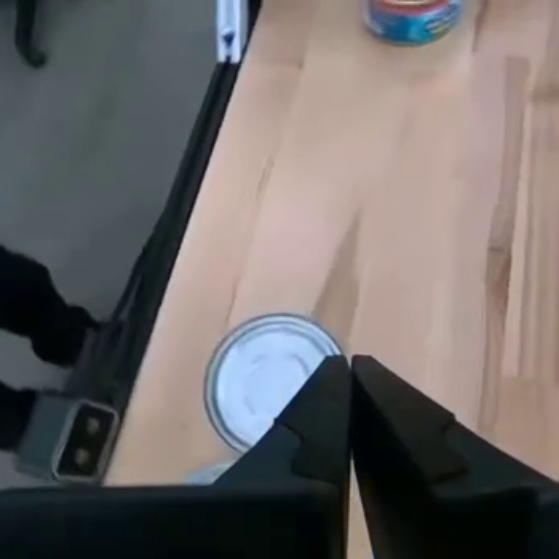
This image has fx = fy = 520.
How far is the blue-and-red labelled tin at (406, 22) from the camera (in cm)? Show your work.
True span ≈ 7.0 cm
Edges: (368, 22), (455, 22)
Span in pixels = 455 − 368 = 87 px
Depth = focal length × true span / span in pixels = 520 × 7.0 / 87 = 41.8 cm
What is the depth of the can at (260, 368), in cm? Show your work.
True span ≈ 8.2 cm
Edges: (211, 421), (309, 318)
Span in pixels = √((309 − 211)² + (421 − 318)²) = 142 px
Depth = focal length × true span / span in pixels = 520 × 8.2 / 142 = 30.0 cm
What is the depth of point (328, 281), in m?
0.35
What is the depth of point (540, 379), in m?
0.31
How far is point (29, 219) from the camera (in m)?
1.49
